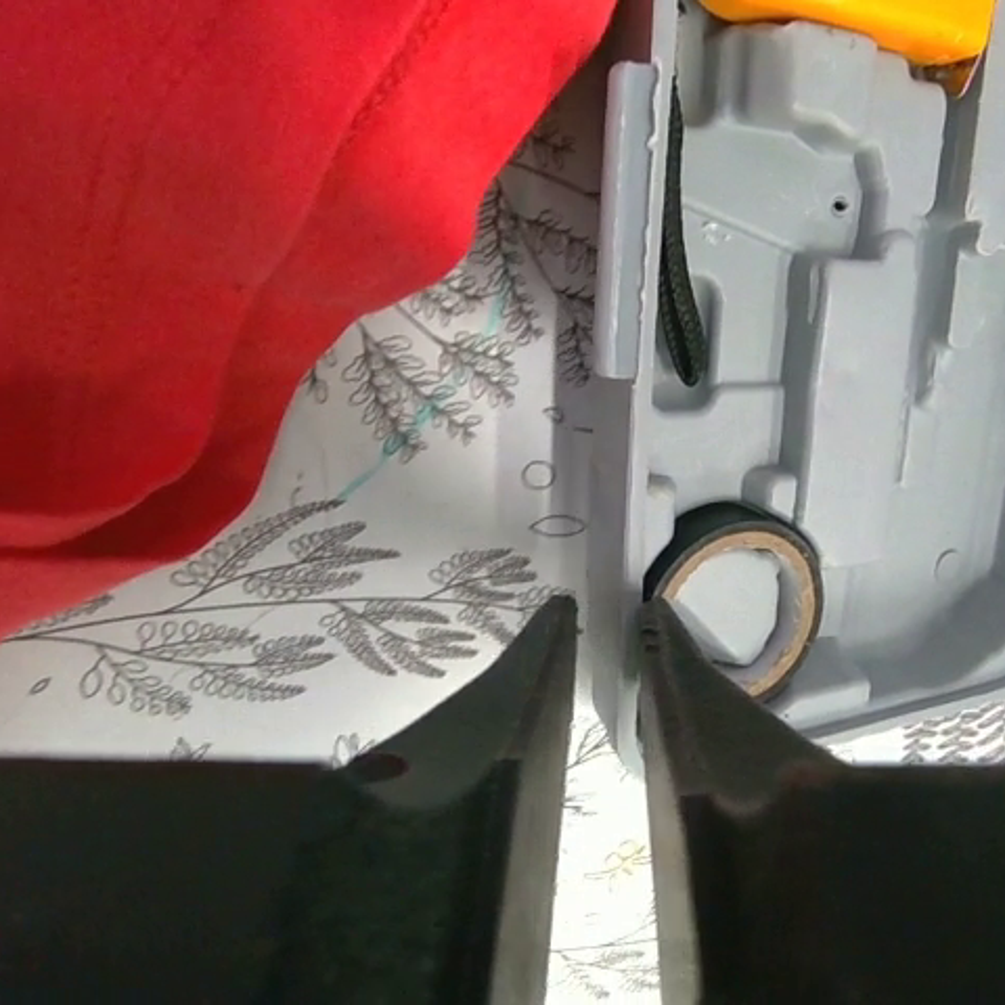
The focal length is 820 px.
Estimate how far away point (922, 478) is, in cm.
19.2
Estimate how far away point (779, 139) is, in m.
0.14
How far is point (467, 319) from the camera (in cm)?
14.1
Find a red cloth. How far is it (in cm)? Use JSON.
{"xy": [191, 183], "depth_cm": 8.7}
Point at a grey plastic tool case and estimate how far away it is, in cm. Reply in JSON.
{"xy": [997, 319], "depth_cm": 18.7}
